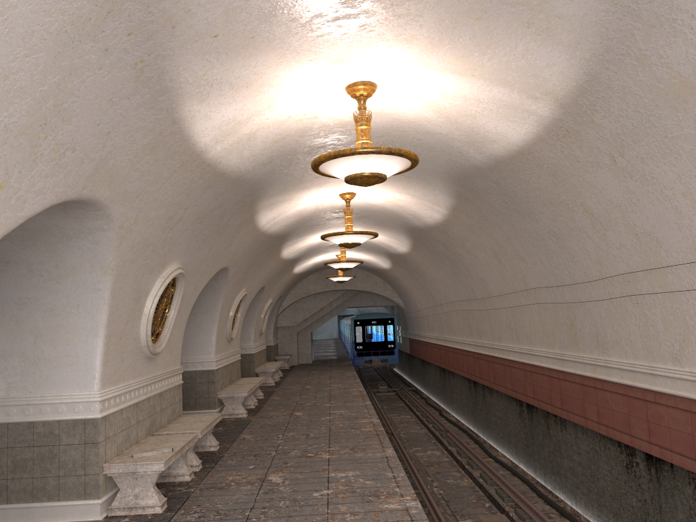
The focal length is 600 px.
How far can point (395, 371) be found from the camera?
104 feet

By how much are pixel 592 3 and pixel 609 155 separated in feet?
5.87

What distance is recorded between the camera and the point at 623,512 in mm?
7116

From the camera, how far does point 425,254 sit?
47.0ft

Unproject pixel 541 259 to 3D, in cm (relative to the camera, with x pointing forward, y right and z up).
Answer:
(827, 265, 1)

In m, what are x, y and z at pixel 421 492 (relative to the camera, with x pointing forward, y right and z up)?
(9.47, 1.15, -3.64)

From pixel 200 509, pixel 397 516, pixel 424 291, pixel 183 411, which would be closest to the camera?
pixel 397 516

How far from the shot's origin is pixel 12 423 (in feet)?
19.5

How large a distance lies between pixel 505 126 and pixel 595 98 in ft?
4.39

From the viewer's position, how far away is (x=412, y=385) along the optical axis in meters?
25.2

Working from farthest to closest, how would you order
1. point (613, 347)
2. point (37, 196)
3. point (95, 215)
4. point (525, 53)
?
point (613, 347) > point (95, 215) > point (525, 53) > point (37, 196)

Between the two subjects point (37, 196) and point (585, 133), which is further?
point (585, 133)

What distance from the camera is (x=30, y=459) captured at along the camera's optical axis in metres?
5.91

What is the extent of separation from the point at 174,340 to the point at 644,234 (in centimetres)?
634

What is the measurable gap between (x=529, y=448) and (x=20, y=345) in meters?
8.19

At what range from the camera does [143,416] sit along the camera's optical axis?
24.1 ft

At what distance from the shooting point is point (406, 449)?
1307 centimetres

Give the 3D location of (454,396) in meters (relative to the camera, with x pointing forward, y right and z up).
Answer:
(16.87, 2.98, -3.80)

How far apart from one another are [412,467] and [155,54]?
8.69 metres

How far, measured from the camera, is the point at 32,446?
5.93 m

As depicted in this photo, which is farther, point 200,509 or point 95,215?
point 200,509

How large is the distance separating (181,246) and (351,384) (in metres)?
10.6

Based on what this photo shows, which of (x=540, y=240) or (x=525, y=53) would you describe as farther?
(x=540, y=240)
